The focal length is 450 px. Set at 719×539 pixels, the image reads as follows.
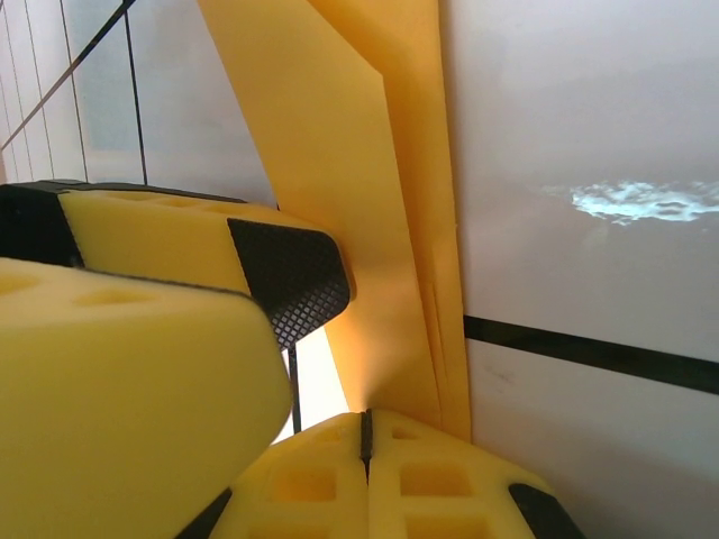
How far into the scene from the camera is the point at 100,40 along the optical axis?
19.9cm

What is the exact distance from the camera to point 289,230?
8.2cm

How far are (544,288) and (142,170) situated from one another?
17.3 centimetres

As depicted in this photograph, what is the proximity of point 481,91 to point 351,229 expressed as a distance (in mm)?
32

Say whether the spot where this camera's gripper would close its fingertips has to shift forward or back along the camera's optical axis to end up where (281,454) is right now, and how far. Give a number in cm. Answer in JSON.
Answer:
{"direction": "back", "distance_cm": 2.1}

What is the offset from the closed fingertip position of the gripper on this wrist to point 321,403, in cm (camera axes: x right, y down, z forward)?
(-1.2, -0.2, 1.9)

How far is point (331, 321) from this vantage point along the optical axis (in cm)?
9.7

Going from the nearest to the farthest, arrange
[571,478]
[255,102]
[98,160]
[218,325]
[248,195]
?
[218,325] < [571,478] < [255,102] < [248,195] < [98,160]

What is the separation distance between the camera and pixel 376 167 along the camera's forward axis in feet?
0.24

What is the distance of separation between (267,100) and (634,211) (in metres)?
0.07

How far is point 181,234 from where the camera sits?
86mm

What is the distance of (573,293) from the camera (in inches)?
2.46

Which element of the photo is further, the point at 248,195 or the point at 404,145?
the point at 248,195

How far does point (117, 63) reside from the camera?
18.7 cm

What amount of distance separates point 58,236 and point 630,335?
10.6 cm

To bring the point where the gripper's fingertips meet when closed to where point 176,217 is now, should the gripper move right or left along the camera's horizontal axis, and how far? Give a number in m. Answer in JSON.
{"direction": "left", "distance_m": 0.037}

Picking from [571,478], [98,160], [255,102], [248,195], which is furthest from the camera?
[98,160]

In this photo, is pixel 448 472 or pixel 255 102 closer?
pixel 448 472

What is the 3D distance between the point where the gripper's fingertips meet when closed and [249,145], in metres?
0.08

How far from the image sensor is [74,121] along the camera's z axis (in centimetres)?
25.5

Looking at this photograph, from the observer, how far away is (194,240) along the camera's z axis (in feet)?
0.28

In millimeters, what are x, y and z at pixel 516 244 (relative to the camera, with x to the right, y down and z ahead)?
(24, -5, 68)

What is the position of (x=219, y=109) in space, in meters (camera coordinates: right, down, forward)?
(-0.041, -0.048, 0.129)

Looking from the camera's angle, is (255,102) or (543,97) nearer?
(543,97)

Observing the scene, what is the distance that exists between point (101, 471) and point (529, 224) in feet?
0.20

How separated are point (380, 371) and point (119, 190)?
0.07 m

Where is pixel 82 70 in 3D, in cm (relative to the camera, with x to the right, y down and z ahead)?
(-14.3, -10.5, 22.7)
